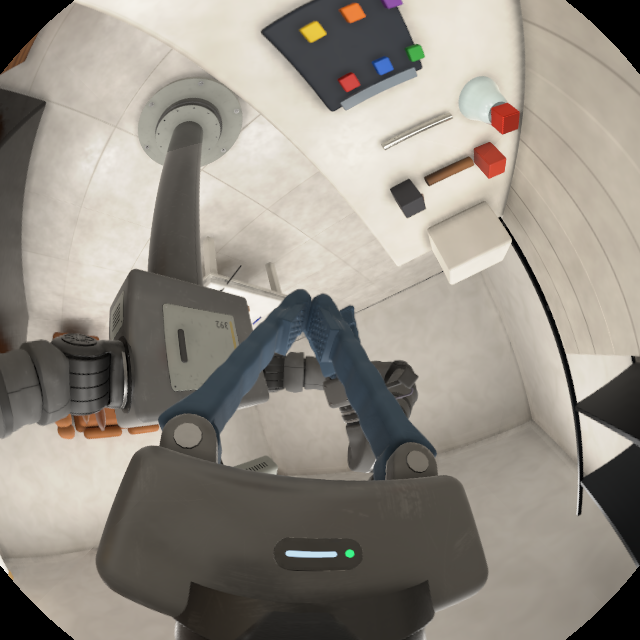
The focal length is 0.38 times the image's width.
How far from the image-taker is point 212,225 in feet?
5.172

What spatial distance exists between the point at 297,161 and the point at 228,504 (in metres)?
1.630

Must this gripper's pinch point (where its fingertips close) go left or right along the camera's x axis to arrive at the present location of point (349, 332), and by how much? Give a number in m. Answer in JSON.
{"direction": "right", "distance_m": 0.026}

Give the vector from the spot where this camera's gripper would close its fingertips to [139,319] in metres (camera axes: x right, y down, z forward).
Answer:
(-0.289, 0.006, 0.148)

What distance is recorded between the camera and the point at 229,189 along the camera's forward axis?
4.374 feet

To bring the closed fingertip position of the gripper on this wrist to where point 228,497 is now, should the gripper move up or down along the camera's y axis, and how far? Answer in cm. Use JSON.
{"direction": "down", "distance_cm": 4.7}

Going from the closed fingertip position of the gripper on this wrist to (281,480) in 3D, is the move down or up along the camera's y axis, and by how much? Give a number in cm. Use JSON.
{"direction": "down", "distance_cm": 4.6}

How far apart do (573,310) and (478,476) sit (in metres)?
3.088

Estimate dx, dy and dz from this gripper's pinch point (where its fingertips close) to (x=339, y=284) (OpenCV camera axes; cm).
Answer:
(27.7, -48.2, 314.0)

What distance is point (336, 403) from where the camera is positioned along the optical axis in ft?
1.118

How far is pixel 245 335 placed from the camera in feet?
1.787

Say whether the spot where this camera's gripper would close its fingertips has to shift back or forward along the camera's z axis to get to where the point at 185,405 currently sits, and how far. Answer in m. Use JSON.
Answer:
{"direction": "back", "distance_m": 0.105}

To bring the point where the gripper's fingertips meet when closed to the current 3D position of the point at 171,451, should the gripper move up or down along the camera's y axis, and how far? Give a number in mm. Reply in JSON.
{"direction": "down", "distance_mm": 41}

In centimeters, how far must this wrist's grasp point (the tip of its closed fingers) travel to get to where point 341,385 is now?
19.4

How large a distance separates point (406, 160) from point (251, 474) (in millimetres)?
598

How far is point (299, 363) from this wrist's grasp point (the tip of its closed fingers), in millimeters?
461

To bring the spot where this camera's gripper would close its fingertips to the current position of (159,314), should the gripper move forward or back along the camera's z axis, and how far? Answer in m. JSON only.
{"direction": "forward", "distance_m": 0.187}

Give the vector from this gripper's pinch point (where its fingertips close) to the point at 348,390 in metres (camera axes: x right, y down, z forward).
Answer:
(0.023, 0.044, -0.055)

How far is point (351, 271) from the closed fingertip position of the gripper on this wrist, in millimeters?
2958

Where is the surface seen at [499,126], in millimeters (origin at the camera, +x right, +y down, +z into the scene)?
(339, -365, 263)
